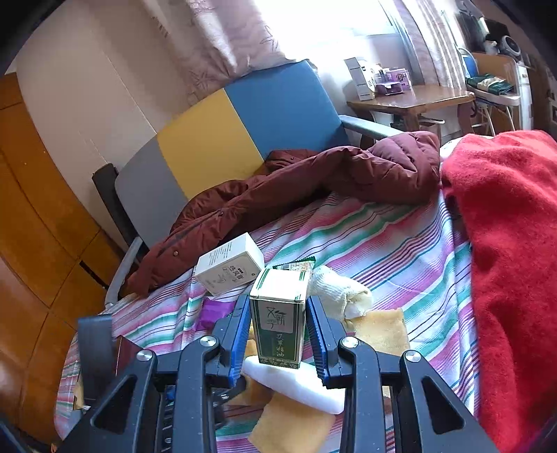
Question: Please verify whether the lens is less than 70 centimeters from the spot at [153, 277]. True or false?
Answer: True.

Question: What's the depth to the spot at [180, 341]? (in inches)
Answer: The depth is 11.2 inches.

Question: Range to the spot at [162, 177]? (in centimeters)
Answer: 83.5 centimeters from the camera.

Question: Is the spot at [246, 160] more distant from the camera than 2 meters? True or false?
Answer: False.

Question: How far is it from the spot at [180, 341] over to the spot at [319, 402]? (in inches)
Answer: Around 9.7 inches.

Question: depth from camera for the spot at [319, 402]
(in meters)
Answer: I'd say 0.122 meters.

